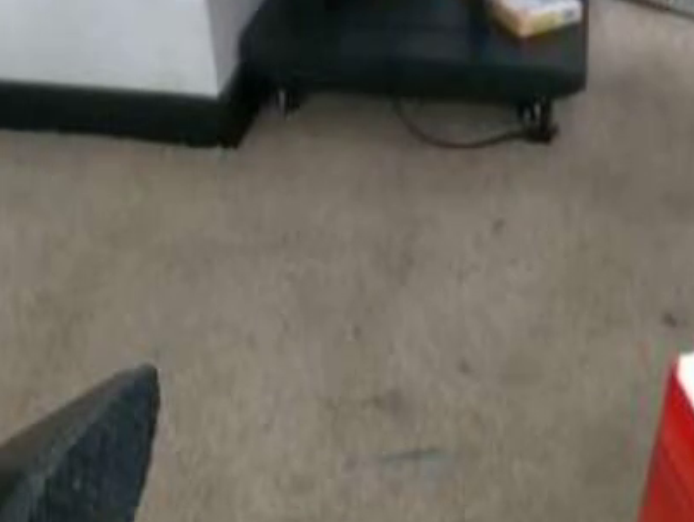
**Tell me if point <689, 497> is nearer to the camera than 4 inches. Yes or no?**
No.

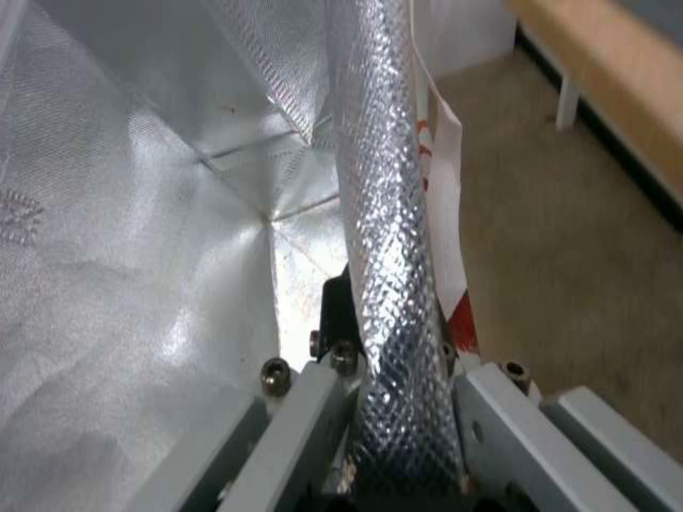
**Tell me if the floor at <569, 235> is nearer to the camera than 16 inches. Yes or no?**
No.

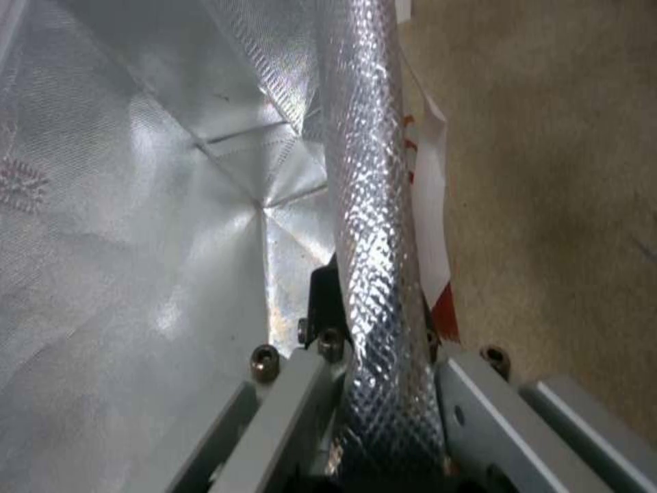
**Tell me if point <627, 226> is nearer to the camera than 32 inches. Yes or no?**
Yes.

